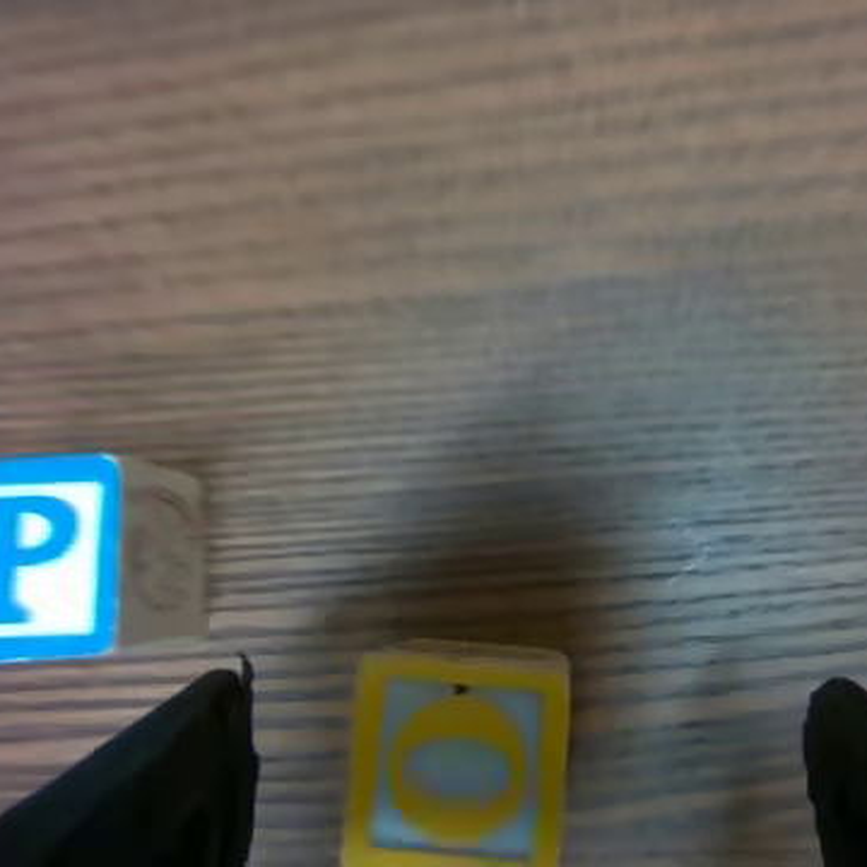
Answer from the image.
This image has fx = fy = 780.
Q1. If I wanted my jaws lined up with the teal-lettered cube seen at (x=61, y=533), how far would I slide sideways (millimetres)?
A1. Something like 72mm left.

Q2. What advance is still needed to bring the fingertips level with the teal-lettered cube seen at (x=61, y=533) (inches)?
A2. Looks like 1in.

